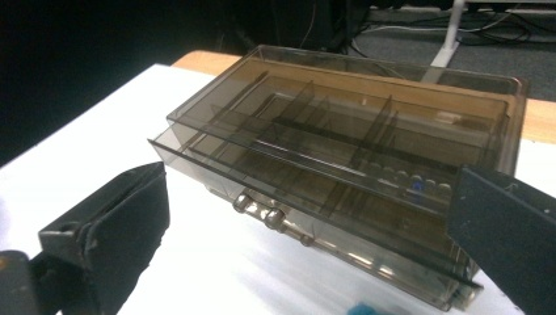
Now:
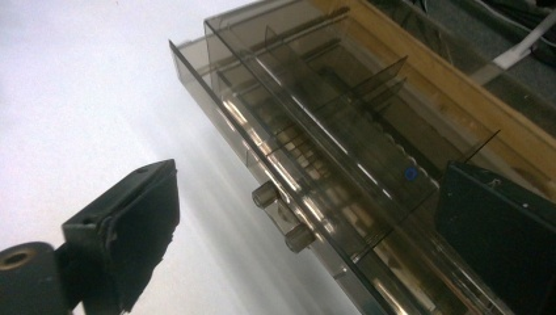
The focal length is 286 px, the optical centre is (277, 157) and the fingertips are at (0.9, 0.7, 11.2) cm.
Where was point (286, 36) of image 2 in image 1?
[230, 105]
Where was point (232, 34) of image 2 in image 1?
[189, 118]
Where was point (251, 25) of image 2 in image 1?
[198, 108]
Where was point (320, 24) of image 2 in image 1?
[251, 89]
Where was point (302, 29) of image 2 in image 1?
[239, 97]
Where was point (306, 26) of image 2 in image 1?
[241, 94]
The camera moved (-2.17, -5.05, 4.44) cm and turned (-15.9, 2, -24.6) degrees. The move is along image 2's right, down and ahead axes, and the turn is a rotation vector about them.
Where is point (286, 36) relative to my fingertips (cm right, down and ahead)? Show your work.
Match in image 1: (230, 105)
Lens distortion: small
With the camera's turn undone = (230, 105) rotated by (15.9, -2, 24.6) degrees = (261, -1)
Shift in y = -1 - 36 = -37 px
Pixels from centre = -1 - 157 = -158 px
Depth = (focal length * move down - pixels from centre * move ahead) / shift = (286 * (-5.05) - (-158) * 4.44) / (-37) = (-1444.3 - (-701.52)) / (-37) = -742.78 / (-37) = 20.1 cm
Right of the camera = (x - centre x) * depth / focal length = (286 - 277) * 20.1 / 286 = 0.6 cm
Down from the camera = (y - centre y) * depth / focal length = (36 - 157) * 20.1 / 286 = -8.5 cm
From the fingertips = (right, down, depth) - fingertips = (0.6, -8.5, 20.1) - (0.9, 0.7, 11.2) = (-0.3, -9.2, 8.9) cm
Is that point where the fingertips would close? no
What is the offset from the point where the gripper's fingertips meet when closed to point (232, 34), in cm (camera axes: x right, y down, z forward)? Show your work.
Match in image 1: (189, 118)
Lens distortion: small
With the camera's turn undone = (189, 118) rotated by (15.9, -2, 24.6) degrees = (214, -8)
Shift in y = -8 - 34 = -42 px
Pixels from centre = -8 - 157 = -165 px
Depth = (focal length * move down - pixels from centre * move ahead) / shift = (286 * (-5.05) - (-165) * 4.44) / (-42) = (-1444.3 - (-732.6)) / (-42) = -711.7 / (-42) = 16.9 cm
Right of the camera = (x - centre x) * depth / focal length = (232 - 277) * 16.9 / 286 = -2.7 cm
Down from the camera = (y - centre y) * depth / focal length = (34 - 157) * 16.9 / 286 = -7.3 cm
From the fingertips = (right, down, depth) - fingertips = (-2.7, -7.3, 16.9) - (0.9, 0.7, 11.2) = (-3.6, -8.0, 5.7) cm
Is that point where the fingertips would close? no
